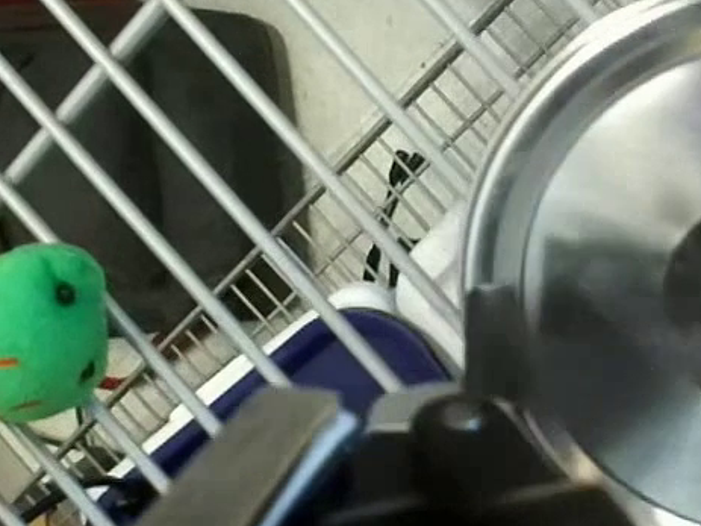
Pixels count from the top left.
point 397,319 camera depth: 69cm
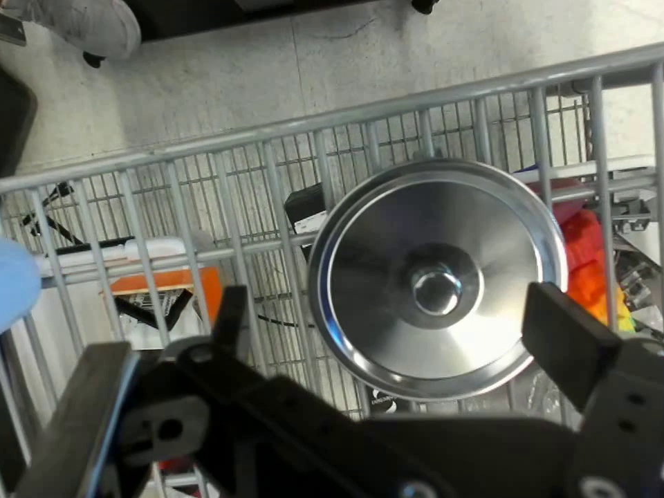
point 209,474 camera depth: 11cm
